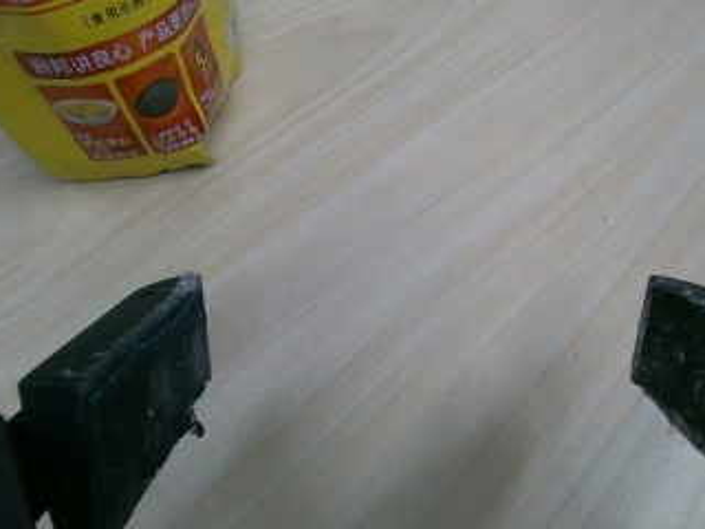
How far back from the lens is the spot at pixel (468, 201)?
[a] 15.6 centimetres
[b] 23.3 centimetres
a
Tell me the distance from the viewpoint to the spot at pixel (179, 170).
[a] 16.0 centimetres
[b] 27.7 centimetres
a
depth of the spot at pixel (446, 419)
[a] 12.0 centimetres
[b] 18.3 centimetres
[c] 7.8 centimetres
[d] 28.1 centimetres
a
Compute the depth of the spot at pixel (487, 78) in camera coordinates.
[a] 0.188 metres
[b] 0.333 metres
a
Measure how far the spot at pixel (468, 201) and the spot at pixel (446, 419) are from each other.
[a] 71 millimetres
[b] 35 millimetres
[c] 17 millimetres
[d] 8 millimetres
a
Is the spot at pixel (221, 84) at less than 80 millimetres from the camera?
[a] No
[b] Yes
a
